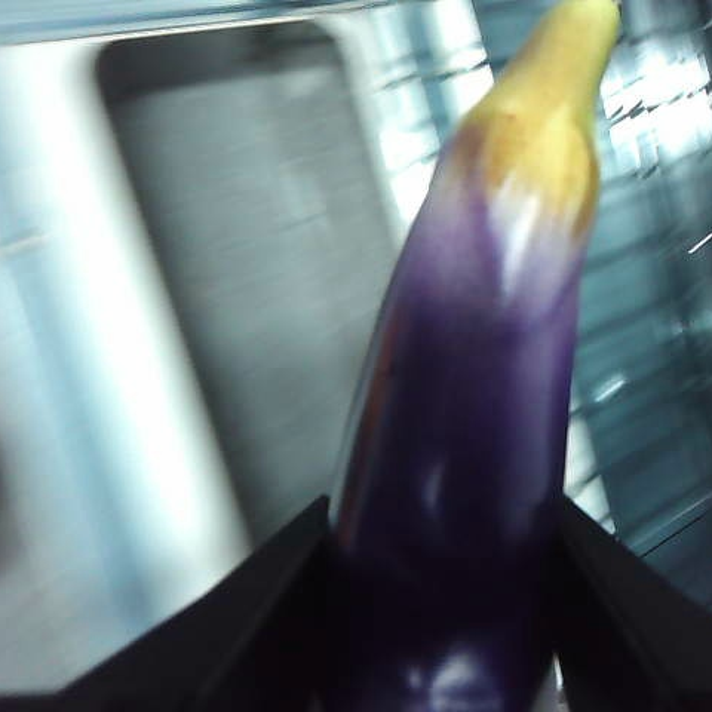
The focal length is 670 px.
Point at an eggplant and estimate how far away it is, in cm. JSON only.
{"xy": [465, 432], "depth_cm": 8.6}
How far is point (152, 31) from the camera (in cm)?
23.5
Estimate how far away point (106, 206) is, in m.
0.225
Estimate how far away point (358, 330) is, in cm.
26.8
